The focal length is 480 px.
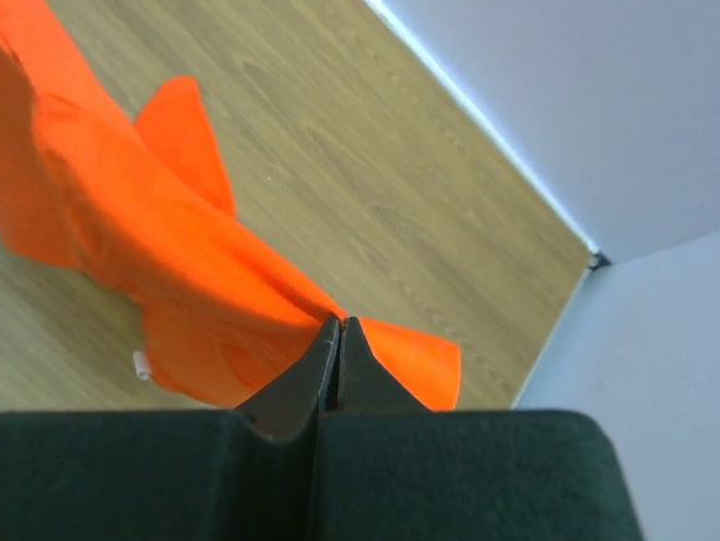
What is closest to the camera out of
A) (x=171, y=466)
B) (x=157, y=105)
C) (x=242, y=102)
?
(x=171, y=466)

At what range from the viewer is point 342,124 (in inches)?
24.81

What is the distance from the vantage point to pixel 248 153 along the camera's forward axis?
56.2 cm

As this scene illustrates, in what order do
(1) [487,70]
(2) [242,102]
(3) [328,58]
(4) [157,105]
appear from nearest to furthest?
(4) [157,105]
(2) [242,102]
(3) [328,58]
(1) [487,70]

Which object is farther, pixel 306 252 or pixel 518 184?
pixel 518 184

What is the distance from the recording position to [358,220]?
0.60m

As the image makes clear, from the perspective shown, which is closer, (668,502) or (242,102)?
(668,502)

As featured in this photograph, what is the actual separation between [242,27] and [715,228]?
0.69m

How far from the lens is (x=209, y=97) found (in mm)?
559

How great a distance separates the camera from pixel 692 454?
1.459ft

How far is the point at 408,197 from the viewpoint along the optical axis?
25.40 inches

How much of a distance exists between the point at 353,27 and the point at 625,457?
0.64 metres

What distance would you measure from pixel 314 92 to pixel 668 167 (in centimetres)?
48.2

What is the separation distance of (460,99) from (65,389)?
25.17 inches

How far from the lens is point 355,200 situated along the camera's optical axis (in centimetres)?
60.7

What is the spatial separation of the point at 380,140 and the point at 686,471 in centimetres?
50.0

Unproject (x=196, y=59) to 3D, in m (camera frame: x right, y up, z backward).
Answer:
(-0.195, 0.251, -0.565)

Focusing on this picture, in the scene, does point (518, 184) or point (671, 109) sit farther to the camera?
point (518, 184)

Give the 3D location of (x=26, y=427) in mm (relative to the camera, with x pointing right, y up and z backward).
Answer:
(-24, -11, -34)

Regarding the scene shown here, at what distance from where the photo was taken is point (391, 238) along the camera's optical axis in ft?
2.02

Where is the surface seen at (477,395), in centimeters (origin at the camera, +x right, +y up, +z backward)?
(14.9, -15.9, -61.0)

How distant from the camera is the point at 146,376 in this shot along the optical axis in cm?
45.3

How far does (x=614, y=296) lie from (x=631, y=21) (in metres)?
0.38
